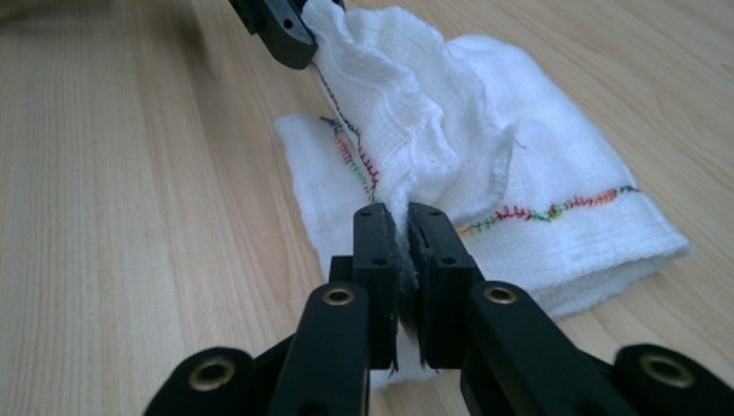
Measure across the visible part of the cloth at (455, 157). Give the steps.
True span ≈ 16.5 cm
Edges: (275, 125), (643, 192)
Span in pixels = √((643 - 275)² + (192 - 125)²) = 374 px
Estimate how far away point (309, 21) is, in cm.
11.3
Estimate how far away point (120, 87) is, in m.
0.211
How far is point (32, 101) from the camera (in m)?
0.203
